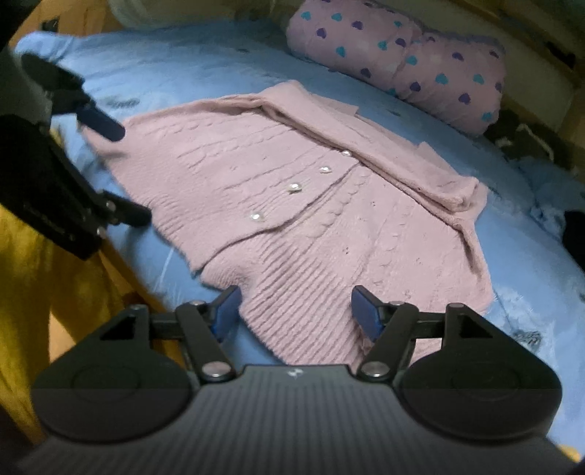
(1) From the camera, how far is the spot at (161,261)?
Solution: About 16.7 cm.
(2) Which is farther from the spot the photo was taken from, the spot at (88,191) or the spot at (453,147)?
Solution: The spot at (453,147).
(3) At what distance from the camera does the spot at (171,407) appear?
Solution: About 4.1 cm.
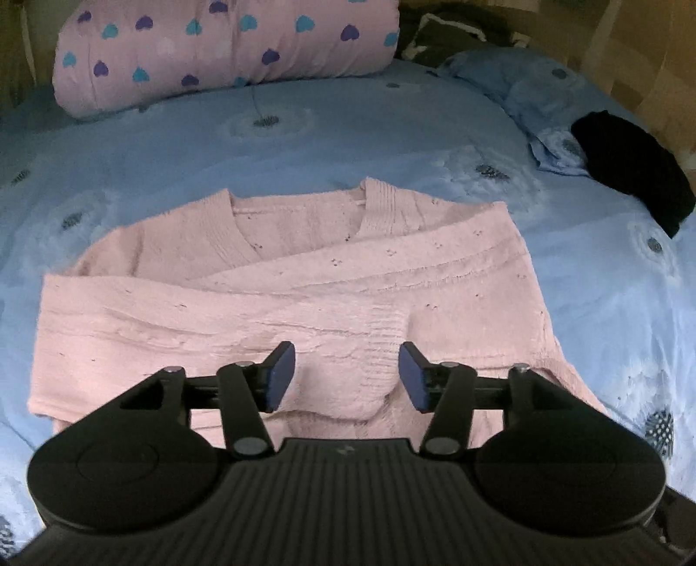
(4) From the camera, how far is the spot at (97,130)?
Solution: About 52.2 cm.
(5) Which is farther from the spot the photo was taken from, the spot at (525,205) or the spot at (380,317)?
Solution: The spot at (525,205).
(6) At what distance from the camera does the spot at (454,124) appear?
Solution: About 52.8 cm.
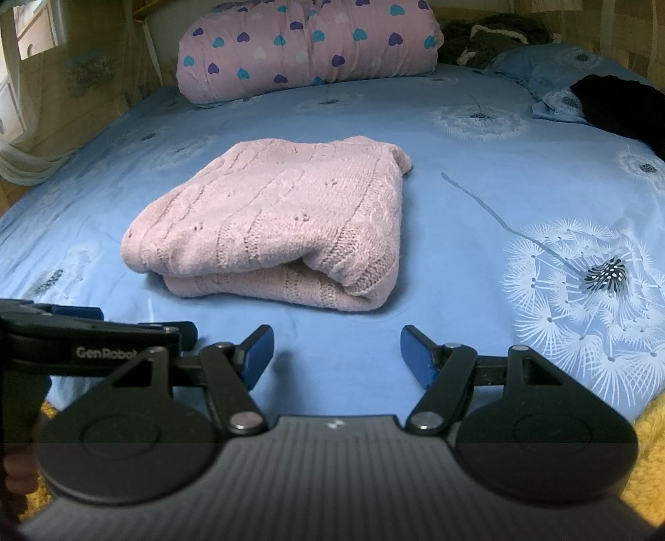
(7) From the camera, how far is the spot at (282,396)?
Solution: About 15.5 cm.
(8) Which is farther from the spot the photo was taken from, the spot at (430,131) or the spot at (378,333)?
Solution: The spot at (430,131).
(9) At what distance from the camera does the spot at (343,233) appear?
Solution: About 16.4 cm.
